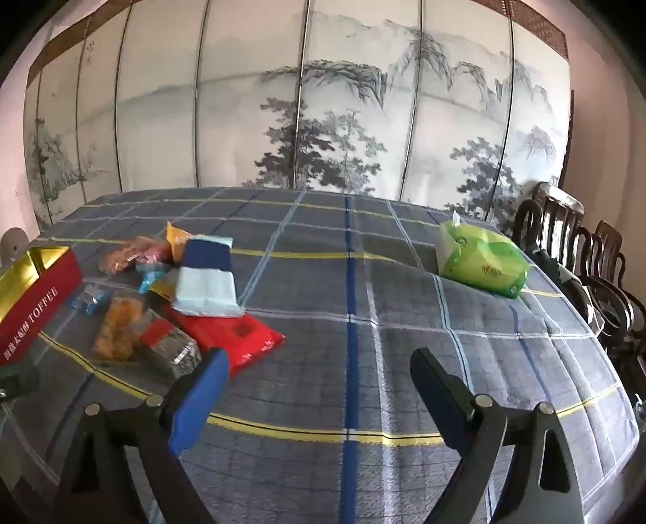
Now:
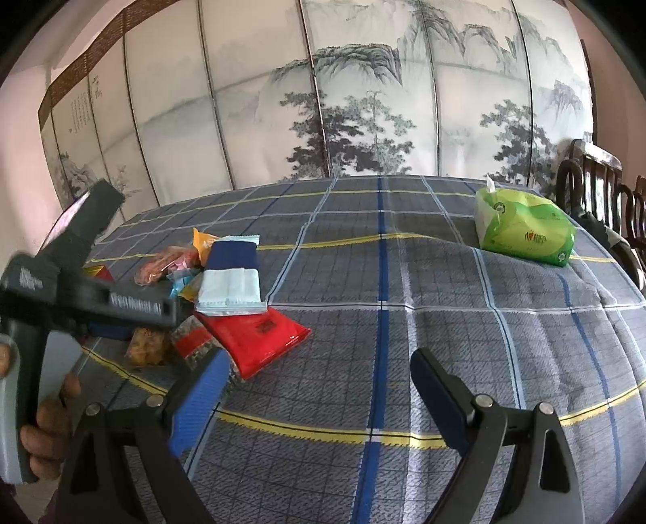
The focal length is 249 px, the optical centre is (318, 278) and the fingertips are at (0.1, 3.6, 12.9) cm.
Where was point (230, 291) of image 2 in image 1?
[208, 292]
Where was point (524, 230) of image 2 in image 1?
[482, 263]
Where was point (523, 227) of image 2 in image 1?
[481, 260]
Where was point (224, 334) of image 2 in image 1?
[200, 334]
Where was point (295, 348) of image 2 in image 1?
[270, 353]
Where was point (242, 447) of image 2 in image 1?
[225, 448]
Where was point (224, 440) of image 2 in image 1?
[206, 441]
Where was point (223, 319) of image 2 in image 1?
[199, 319]
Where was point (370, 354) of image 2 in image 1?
[342, 362]
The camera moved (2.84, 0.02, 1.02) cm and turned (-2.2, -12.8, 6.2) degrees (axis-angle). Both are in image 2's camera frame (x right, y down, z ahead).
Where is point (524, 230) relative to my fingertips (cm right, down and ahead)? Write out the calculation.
Match in image 1: (482, 263)
Lens distortion: too large to triangulate
Depth ≈ 20.5 cm
Right of the camera ≈ 23.3 cm
Down from the camera ≈ -5.5 cm
Offset = (right, down, depth) - fingertips = (23.3, -5.5, 20.5) - (0.1, 3.6, 12.9) = (23.2, -9.1, 7.6) cm
If I closed now, would that point be between the fingertips? no
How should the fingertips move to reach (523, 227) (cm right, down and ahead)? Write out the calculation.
Match in image 1: (481, 260)
Lens distortion: too large to triangulate
Depth ≈ 20.6 cm
Right of the camera ≈ 23.3 cm
Down from the camera ≈ -5.9 cm
Offset = (right, down, depth) - fingertips = (23.3, -5.9, 20.6) - (0.1, 3.6, 12.9) = (23.2, -9.5, 7.7) cm
If I closed now, would that point be between the fingertips? no
